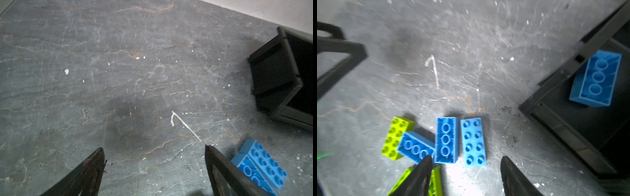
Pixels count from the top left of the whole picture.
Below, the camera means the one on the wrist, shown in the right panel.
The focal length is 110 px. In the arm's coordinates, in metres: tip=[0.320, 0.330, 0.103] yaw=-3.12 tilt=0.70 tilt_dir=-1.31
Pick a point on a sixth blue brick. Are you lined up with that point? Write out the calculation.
Sixth blue brick: pixel (596, 78)
Spot straight below the gripper: (475, 144)
Error right in the image ≈ 0.160 m
Error up in the image ≈ 0.081 m
Image right, in the arm's axes = (cos(yaw), sin(yaw)) = (cos(-3.12), sin(-3.12)) = (-1.000, -0.022)
Image up, in the arm's axes = (-sin(yaw), cos(yaw)) = (0.022, -1.000)
Move = error right · image right + error up · image up = 0.160 · (-1.000, -0.022) + 0.081 · (0.022, -1.000) = (-0.158, -0.085) m
Goal = tip + move = (0.320, 0.330) + (-0.158, -0.085) = (0.162, 0.245) m
Distance to move = √((-0.158)² + (-0.085)²) = 0.179 m
Lined up (within 0.02 m)? 0.179 ≥ 0.02, so no
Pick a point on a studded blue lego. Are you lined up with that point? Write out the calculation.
Studded blue lego: pixel (473, 142)
Spot straight below the gripper: (475, 144)
Error right in the image ≈ -0.003 m
Error up in the image ≈ 0.004 m
Image right, in the arm's axes = (cos(yaw), sin(yaw)) = (cos(-3.12), sin(-3.12)) = (-1.000, -0.022)
Image up, in the arm's axes = (-sin(yaw), cos(yaw)) = (0.022, -1.000)
Move = error right · image right + error up · image up = -0.003 · (-1.000, -0.022) + 0.004 · (0.022, -1.000) = (0.003, -0.004) m
Goal = tip + move = (0.320, 0.330) + (0.003, -0.004) = (0.323, 0.326) m
Distance to move = √(0.003² + (-0.004)²) = 0.005 m
Lined up (within 0.02 m)? 0.005 < 0.02, so yes
